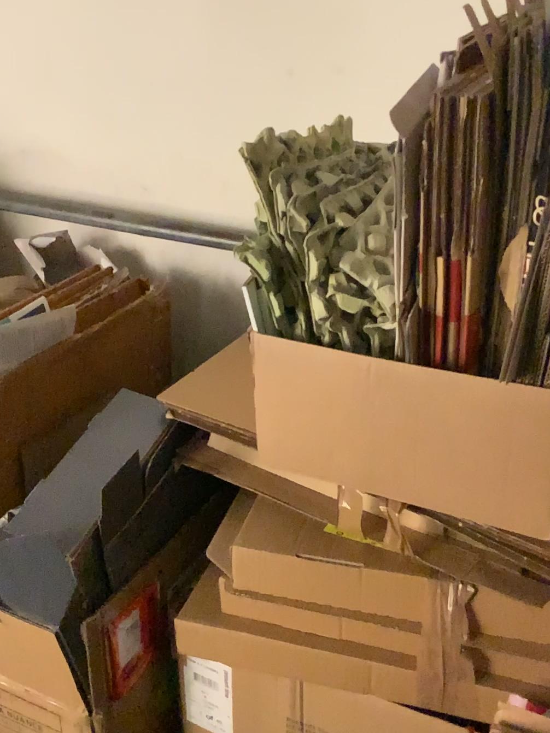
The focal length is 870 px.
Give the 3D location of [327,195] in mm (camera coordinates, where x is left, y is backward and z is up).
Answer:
(-64, -1060, 208)

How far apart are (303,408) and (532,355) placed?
29 centimetres

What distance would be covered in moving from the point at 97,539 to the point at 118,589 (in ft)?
0.36

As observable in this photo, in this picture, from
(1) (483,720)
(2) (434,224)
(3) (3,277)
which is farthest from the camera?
(3) (3,277)

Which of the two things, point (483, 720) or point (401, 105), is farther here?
point (483, 720)

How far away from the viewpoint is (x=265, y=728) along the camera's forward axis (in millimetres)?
1366

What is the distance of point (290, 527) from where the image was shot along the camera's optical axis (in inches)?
45.7

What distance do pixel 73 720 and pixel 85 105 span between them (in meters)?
1.06

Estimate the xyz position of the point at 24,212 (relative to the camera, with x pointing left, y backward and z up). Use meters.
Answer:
(0.50, -1.77, 0.31)

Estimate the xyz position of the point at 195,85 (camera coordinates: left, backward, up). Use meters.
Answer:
(0.13, -1.50, 0.48)

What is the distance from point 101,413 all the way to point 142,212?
18.3 inches

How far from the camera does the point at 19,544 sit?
3.75 ft

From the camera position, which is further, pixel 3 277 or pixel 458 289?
pixel 3 277

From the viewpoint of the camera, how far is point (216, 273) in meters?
1.66

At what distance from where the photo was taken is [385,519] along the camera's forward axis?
1.12m

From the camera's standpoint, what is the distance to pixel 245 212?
1.56 meters

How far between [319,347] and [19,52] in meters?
0.96

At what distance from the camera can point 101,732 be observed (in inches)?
54.4

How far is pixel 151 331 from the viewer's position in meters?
1.54

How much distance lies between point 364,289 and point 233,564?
0.41 m

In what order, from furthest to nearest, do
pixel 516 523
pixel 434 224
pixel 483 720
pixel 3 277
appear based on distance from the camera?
pixel 3 277, pixel 483 720, pixel 516 523, pixel 434 224

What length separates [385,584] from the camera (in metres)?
1.08
